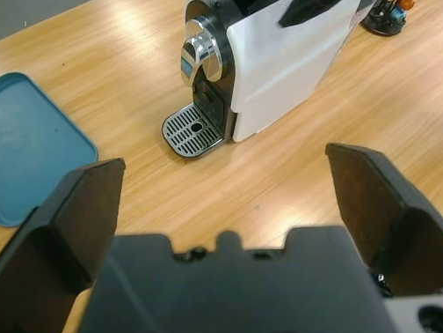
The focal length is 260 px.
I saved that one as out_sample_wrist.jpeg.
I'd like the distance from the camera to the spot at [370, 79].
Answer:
0.516 m
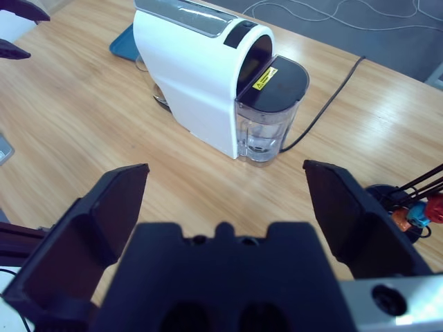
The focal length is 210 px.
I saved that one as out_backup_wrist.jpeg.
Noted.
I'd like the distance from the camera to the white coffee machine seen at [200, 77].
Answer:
0.282 m
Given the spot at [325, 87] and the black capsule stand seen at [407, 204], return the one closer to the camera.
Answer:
The black capsule stand seen at [407, 204]
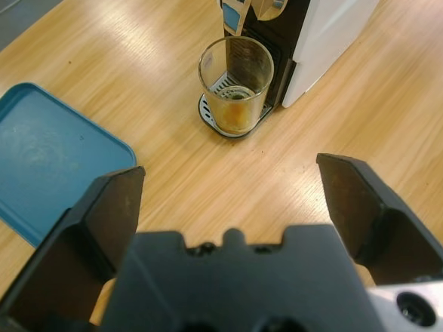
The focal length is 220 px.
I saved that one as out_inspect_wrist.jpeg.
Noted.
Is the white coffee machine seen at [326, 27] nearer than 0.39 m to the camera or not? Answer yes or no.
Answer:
Yes
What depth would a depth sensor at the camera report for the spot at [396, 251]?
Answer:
0.066 m
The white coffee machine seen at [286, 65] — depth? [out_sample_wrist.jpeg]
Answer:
0.321 m
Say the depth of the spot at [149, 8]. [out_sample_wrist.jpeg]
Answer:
0.536 m
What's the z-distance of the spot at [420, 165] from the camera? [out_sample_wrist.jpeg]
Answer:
0.454 m
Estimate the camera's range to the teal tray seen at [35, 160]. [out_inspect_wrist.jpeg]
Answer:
0.320 m
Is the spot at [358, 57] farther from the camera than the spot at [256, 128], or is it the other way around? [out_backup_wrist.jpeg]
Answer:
The spot at [358, 57]
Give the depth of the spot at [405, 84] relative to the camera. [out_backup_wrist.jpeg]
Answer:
0.467 m
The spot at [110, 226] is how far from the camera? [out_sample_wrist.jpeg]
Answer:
0.103 m
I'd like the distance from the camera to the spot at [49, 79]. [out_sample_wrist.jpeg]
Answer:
0.459 m
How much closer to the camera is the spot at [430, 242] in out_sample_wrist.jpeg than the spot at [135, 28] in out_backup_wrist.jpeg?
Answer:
0.235 m
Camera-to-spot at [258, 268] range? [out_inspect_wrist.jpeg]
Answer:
0.044 m
